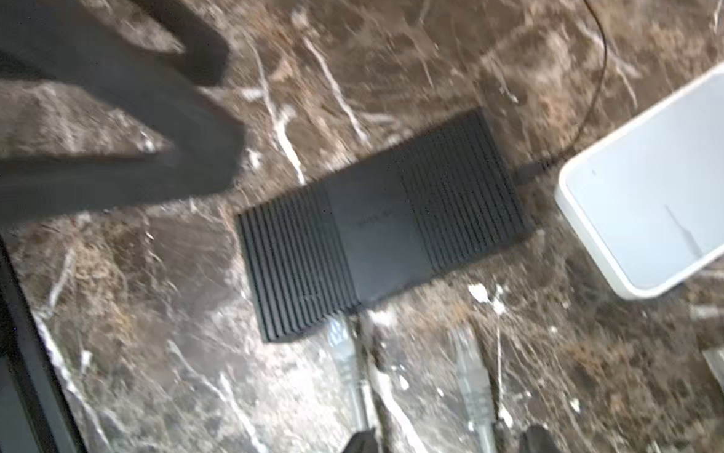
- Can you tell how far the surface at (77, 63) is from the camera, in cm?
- Approximately 8.1 centimetres
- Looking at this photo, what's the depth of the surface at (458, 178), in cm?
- Approximately 19.9 centimetres
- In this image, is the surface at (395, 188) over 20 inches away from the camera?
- No
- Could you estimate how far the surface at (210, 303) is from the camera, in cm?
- Approximately 26.0 centimetres
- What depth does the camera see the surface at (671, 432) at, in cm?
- Approximately 16.6 centimetres
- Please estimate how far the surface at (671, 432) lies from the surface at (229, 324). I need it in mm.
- Approximately 231 millimetres
